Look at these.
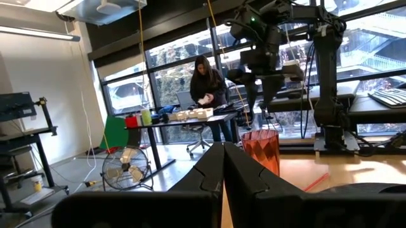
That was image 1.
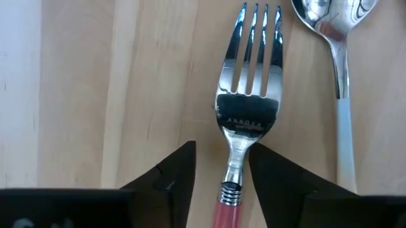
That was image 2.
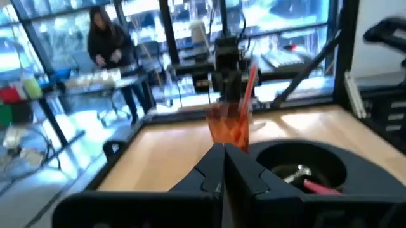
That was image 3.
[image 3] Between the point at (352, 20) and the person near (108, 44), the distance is nine feet.
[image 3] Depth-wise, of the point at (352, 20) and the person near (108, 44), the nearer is the point at (352, 20).
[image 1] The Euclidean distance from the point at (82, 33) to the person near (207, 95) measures thirteen feet.
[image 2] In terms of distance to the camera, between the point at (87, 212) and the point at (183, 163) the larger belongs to the point at (183, 163).
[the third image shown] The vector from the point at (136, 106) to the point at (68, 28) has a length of six feet.
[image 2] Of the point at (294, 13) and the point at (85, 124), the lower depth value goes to the point at (294, 13).
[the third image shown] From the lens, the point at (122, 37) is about nine feet away.
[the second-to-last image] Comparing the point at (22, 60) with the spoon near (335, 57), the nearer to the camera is the spoon near (335, 57).
